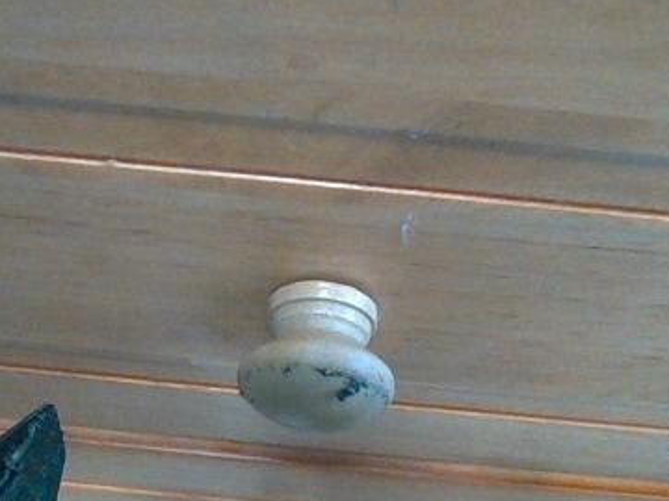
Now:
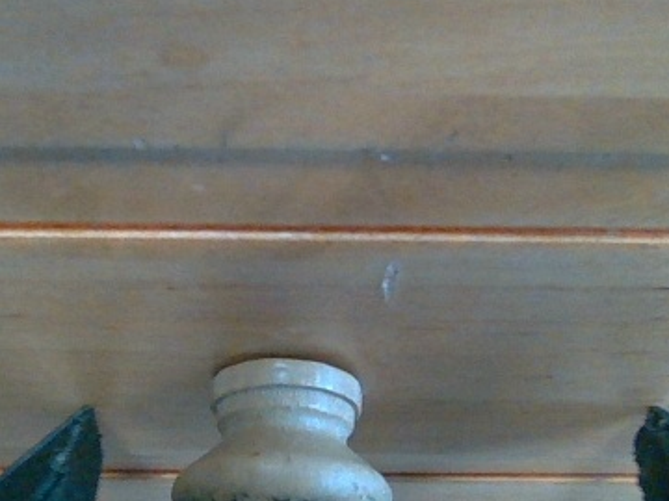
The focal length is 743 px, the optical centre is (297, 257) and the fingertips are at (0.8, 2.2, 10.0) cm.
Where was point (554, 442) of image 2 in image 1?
[516, 378]
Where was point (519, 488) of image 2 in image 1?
[488, 424]
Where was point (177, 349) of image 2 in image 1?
[250, 269]
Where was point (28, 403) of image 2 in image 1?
[127, 307]
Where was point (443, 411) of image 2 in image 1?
[435, 338]
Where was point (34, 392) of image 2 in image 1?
[135, 297]
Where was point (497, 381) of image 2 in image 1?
[475, 316]
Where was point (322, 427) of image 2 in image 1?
[349, 332]
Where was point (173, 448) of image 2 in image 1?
[226, 357]
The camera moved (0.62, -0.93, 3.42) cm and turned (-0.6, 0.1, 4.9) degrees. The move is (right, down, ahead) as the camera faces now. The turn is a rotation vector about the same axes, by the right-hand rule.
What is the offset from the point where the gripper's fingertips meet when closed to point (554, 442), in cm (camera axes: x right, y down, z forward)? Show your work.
Match in image 1: (516, 378)
Lens distortion: small
Without the rotation = (516, 378) rotated by (0.6, -0.1, -4.9) degrees = (523, 351)
Disparity in y = 351 - 442 = -91 px
Pixels from centre = 351 - 257 = 94 px
Depth = (focal length * move down - pixels from centre * move ahead) / disparity = (743 * (-0.93) - 94 * 3.42) / (-91) = (-690.99 - 321.48) / (-91) = -1012.47 / (-91) = 11.1 cm
Right of the camera = (x - centre x) * depth / focal length = (554 - 297) * 11.1 / 743 = 3.8 cm
Down from the camera = (y - centre y) * depth / focal length = (442 - 257) * 11.1 / 743 = 2.8 cm
From the fingertips = (right, down, depth) - fingertips = (3.8, 2.8, 11.1) - (0.8, 2.2, 10.0) = (3.0, 0.6, 1.1) cm
Would closing now pinch that exact spot? maybe
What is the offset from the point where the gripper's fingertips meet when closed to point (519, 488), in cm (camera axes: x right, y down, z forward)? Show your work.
Match in image 1: (488, 424)
Lens distortion: small
Without the rotation = (488, 424) rotated by (0.6, -0.1, -4.9) degrees = (499, 399)
Disparity in y = 399 - 488 = -89 px
Pixels from centre = 399 - 257 = 142 px
Depth = (focal length * move down - pixels from centre * move ahead) / disparity = (743 * (-0.93) - 142 * 3.42) / (-89) = (-690.99 - 485.64) / (-89) = -1176.63 / (-89) = 13.2 cm
Right of the camera = (x - centre x) * depth / focal length = (519 - 297) * 13.2 / 743 = 3.9 cm
Down from the camera = (y - centre y) * depth / focal length = (488 - 257) * 13.2 / 743 = 4.1 cm
From the fingertips = (right, down, depth) - fingertips = (3.9, 4.1, 13.2) - (0.8, 2.2, 10.0) = (3.1, 1.9, 3.2) cm
Would closing now pinch that exact spot? no
